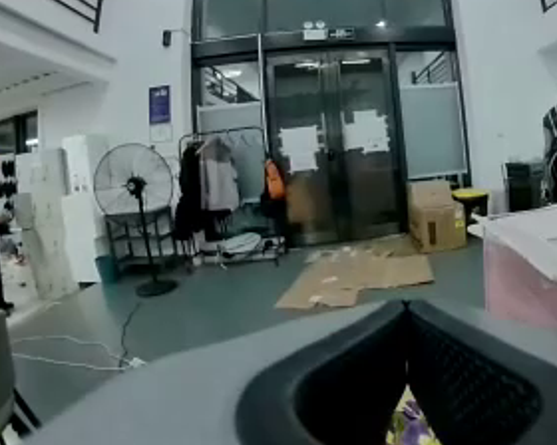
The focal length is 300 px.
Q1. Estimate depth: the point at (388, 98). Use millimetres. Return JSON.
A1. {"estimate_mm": 3429}

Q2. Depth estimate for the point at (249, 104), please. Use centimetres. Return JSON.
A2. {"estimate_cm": 380.6}

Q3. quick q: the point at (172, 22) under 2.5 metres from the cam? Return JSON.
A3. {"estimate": false}

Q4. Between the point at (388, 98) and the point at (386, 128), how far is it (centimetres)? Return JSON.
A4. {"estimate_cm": 40.1}

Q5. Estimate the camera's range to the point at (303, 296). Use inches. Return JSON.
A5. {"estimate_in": 103.8}

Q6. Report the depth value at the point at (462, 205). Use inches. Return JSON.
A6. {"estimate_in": 110.3}

